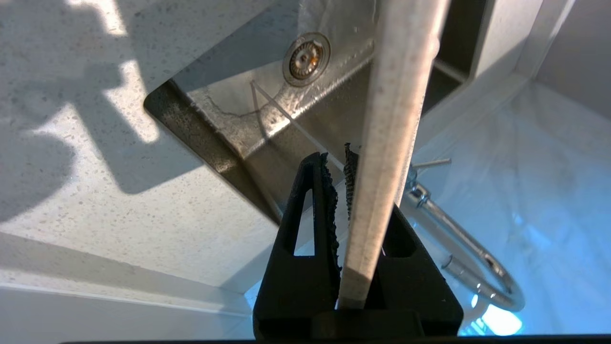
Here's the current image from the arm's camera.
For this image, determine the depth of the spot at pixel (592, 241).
54 cm
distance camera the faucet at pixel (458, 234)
55 cm
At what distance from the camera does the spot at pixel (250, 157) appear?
69 cm
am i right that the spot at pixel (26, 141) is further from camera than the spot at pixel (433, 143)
No
